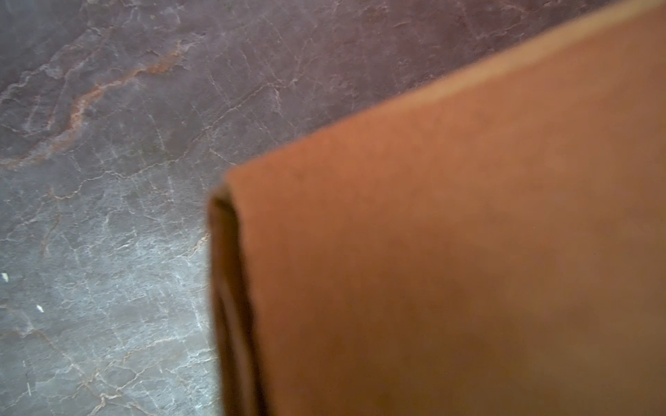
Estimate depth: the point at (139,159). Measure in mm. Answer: It's 152 mm away.
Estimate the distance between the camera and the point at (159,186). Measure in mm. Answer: Looks like 154 mm.
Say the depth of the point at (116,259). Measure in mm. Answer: Roughly 159 mm.
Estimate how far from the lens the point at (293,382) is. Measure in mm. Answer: The depth is 134 mm.
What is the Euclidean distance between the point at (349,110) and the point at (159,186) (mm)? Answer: Estimated: 134 mm.
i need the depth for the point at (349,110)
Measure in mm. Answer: Estimated at 152 mm.
